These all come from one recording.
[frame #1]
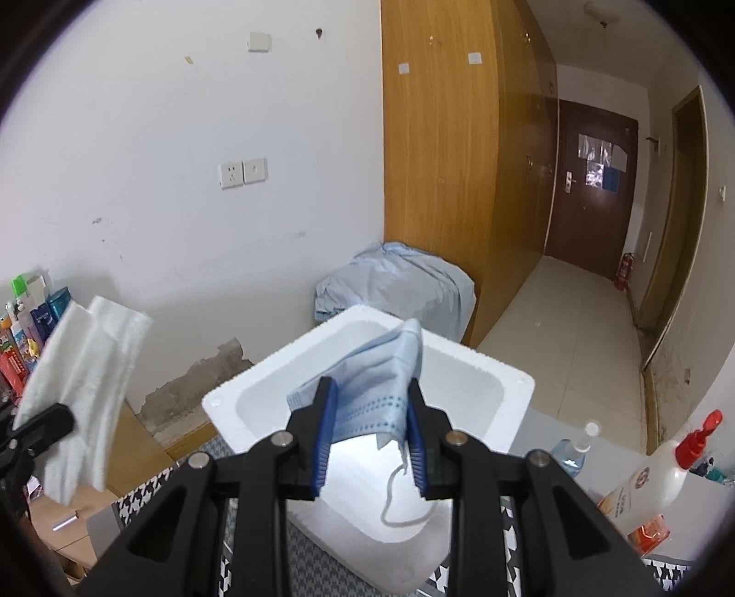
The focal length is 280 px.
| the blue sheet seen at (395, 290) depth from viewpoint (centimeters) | 114 |
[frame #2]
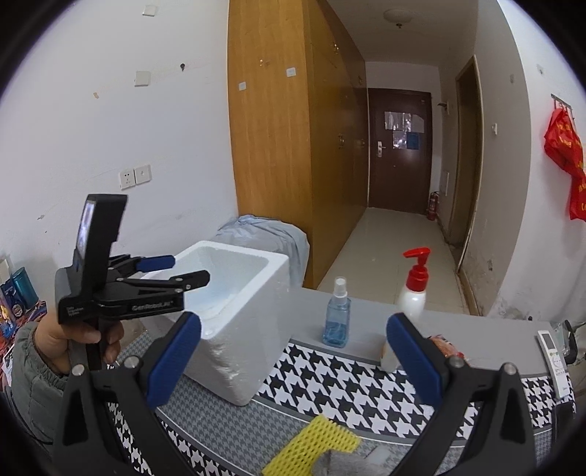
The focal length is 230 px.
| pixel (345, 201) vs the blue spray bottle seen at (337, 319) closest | blue spray bottle seen at (337, 319) |
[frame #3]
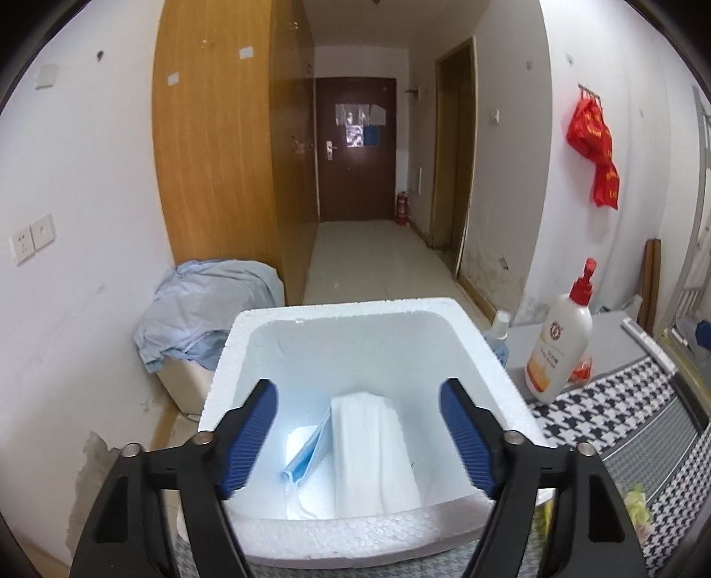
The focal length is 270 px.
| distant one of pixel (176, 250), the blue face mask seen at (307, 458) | pixel (176, 250) |
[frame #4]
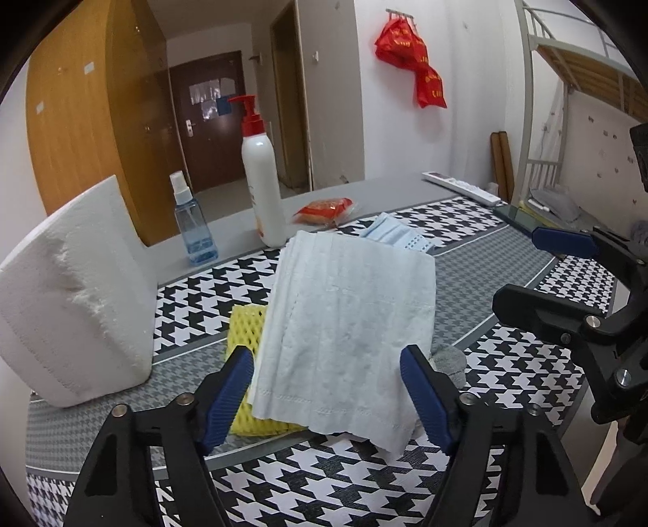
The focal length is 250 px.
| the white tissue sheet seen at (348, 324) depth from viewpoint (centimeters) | 14 |
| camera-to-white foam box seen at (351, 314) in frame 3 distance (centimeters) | 21 |
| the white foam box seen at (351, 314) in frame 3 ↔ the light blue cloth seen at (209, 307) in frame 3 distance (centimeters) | 92 |
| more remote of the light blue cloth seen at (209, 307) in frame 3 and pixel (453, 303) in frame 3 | light blue cloth seen at (209, 307) in frame 3 |
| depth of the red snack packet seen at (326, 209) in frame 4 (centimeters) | 35 |
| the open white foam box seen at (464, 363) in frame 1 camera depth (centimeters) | 20 |
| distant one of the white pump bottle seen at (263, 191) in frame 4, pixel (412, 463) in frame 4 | white pump bottle seen at (263, 191) in frame 4 |
